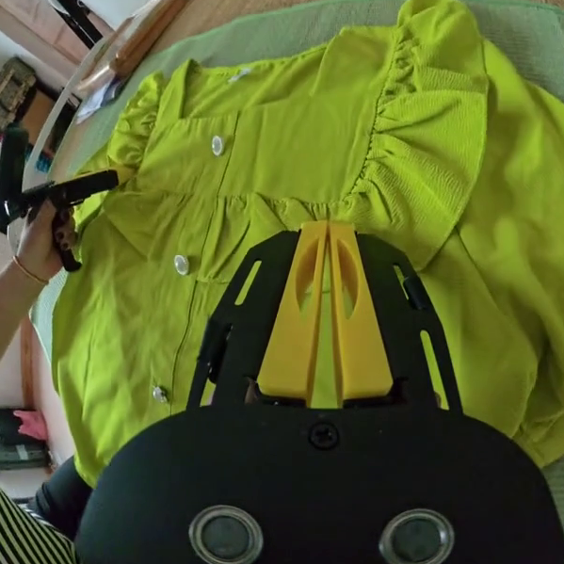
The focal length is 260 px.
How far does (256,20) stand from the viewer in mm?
258

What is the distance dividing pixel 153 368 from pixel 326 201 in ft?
0.749

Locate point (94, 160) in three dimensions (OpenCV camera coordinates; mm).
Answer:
(-363, -204, 399)

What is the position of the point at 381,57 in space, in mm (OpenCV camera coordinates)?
(75, -179, 151)

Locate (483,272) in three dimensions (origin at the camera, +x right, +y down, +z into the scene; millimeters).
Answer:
(109, -1, 117)

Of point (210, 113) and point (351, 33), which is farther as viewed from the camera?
point (210, 113)

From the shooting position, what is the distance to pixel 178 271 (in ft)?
0.792

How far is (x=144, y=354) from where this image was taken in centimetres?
25.8

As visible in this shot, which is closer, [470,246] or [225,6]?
[470,246]

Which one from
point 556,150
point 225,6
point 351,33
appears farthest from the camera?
point 225,6

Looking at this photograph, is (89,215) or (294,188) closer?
(294,188)

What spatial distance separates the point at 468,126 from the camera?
0.114 meters

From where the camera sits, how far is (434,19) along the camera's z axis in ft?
0.358

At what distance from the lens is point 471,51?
109 millimetres

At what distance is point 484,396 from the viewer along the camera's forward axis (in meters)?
0.112

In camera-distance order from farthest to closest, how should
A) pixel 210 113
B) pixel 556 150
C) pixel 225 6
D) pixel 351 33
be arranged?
pixel 225 6 > pixel 210 113 > pixel 351 33 > pixel 556 150

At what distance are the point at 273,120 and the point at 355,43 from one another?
107 millimetres

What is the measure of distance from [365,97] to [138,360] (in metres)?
0.329

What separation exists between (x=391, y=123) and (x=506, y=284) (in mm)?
130

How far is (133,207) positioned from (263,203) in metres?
0.203

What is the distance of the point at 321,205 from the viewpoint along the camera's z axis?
0.592 feet

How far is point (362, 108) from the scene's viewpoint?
0.545ft

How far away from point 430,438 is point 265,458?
0.112 feet
